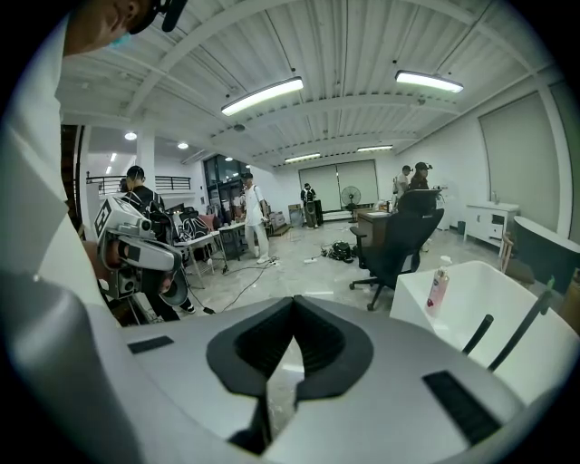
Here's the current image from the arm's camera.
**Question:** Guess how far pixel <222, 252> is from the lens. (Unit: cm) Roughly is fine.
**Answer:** From where the picture was taken, pixel <222, 252> is about 254cm away.

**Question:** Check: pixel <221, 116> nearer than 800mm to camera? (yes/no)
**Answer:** No

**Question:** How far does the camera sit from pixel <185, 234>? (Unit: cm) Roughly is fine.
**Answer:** Pixel <185, 234> lies at roughly 190cm from the camera.

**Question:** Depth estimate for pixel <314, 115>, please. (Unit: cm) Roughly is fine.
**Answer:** Pixel <314, 115> has a depth from the camera of 235cm.

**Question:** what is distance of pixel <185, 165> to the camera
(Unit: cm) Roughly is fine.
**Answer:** In this image, the depth of pixel <185, 165> is roughly 630cm.

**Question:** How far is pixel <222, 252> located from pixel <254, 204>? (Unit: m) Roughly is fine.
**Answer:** Pixel <222, 252> and pixel <254, 204> are 1.15m apart.

